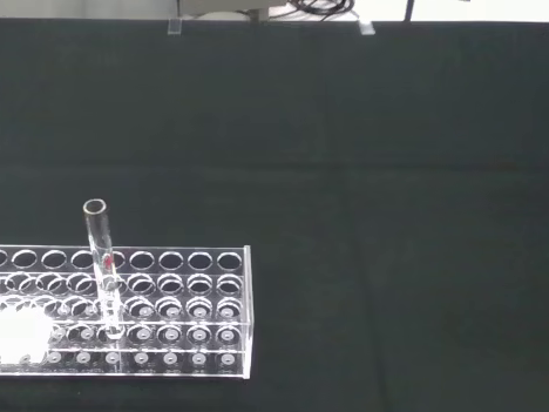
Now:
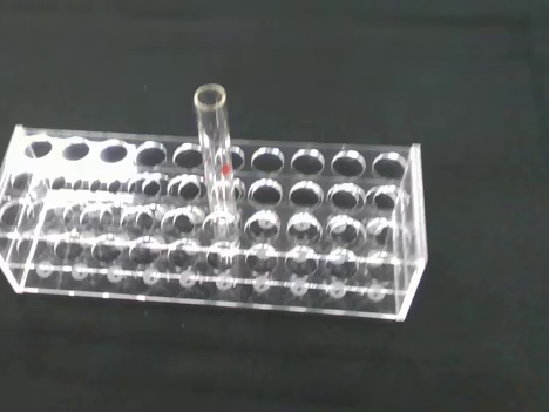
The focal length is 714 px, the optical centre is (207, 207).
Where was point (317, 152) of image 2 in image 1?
[177, 252]
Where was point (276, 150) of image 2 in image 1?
[148, 252]
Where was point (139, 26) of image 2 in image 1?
[47, 173]
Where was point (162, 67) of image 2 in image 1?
[65, 202]
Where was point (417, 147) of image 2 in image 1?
[248, 246]
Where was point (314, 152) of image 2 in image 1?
[176, 252]
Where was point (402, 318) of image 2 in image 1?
[247, 376]
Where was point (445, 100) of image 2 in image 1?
[280, 221]
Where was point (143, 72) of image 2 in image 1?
[50, 206]
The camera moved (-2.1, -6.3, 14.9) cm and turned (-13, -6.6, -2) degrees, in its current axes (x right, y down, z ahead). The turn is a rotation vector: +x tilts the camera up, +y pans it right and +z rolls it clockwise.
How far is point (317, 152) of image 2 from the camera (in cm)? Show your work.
Match in image 1: (177, 252)
Lens distortion: small
Without the rotation = (177, 252) rotated by (13, 6.6, 2) degrees = (261, 89)
Shift in y = 89 - 152 = -63 px
Pixels from centre = 89 - 207 = -118 px
Depth = (focal length * move down - pixels from centre * move ahead) / shift = (714 * (-6.3) - (-118) * 14.9) / (-63) = (-4498.2 - (-1758.2)) / (-63) = -2740 / (-63) = 43.5 cm
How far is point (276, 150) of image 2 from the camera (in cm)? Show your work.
Match in image 1: (148, 252)
Lens distortion: small
Without the rotation = (148, 252) rotated by (13, 6.6, 2) degrees = (232, 88)
Shift in y = 88 - 150 = -62 px
Pixels from centre = 88 - 207 = -119 px
Depth = (focal length * move down - pixels from centre * move ahead) / shift = (714 * (-6.3) - (-119) * 14.9) / (-62) = (-4498.2 - (-1773.1)) / (-62) = -2725.1 / (-62) = 44.0 cm
